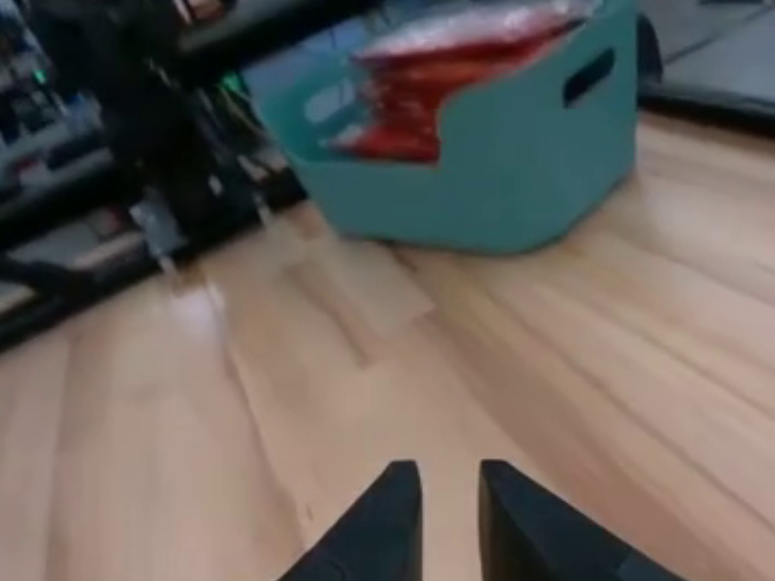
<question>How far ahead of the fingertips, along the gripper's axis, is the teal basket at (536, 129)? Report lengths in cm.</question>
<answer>33.3 cm or so.</answer>
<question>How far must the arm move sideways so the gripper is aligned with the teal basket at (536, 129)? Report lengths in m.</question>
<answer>It's 0.075 m right.</answer>
